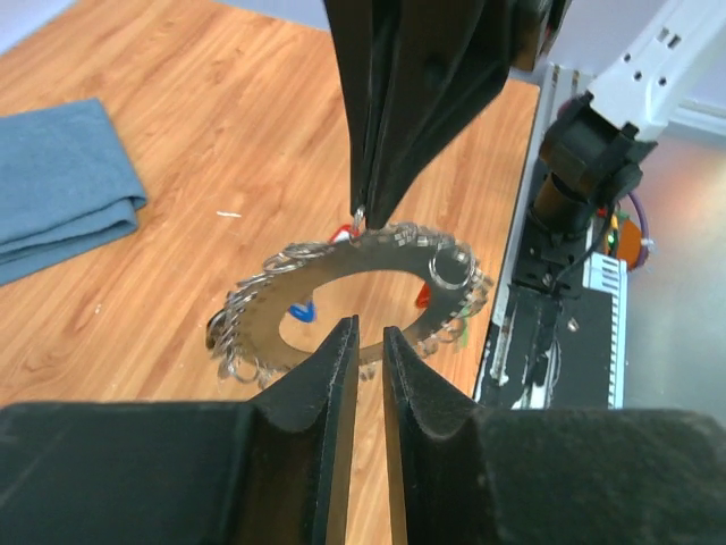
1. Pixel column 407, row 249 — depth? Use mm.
The estimated depth of pixel column 407, row 249 from the camera is 190 mm.
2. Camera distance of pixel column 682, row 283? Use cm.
Pixel column 682, row 283 sits 47 cm from the camera.
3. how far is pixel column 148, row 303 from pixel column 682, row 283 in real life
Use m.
Between pixel column 682, row 283 and pixel column 148, row 303, the distance is 0.55 m.
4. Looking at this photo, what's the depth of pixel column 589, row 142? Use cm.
Looking through the camera, pixel column 589, row 142 is about 38 cm away.
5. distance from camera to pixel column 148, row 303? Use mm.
Pixel column 148, row 303 is at a depth of 417 mm.
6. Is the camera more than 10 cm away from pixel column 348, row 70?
Yes
